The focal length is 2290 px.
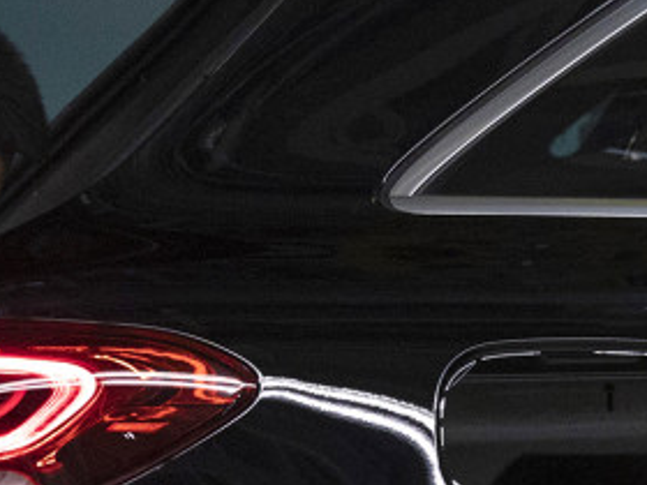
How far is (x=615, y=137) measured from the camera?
1537mm

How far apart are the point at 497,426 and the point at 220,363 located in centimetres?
18

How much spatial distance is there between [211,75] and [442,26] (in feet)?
0.52

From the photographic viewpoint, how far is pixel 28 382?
1.54 m

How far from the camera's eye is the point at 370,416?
1.50 meters

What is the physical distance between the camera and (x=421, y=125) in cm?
155

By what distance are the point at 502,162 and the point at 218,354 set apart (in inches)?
8.7

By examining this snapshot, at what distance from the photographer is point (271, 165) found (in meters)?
1.56

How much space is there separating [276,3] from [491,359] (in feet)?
0.97

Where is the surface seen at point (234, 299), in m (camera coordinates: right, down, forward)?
(-0.05, 0.04, 1.53)

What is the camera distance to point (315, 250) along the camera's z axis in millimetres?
1533

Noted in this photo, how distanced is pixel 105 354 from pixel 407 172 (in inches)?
8.8

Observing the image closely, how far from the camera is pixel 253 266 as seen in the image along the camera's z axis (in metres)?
1.54

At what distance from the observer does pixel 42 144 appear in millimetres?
1841

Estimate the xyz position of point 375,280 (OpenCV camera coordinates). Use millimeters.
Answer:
(35, 25, 1514)

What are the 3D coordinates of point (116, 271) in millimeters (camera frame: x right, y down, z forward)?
(-130, 18, 1553)

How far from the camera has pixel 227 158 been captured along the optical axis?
1.57m
